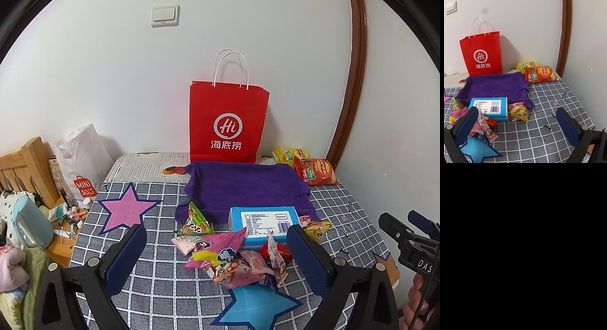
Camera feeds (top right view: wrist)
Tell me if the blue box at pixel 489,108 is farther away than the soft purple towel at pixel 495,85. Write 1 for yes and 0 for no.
0
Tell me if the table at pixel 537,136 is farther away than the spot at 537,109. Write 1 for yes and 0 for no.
0
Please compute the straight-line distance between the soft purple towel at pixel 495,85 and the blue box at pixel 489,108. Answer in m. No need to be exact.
0.20 m
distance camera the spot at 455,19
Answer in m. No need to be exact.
0.35 m
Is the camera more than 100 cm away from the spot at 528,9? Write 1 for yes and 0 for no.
0
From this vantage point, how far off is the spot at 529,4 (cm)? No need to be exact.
43 cm
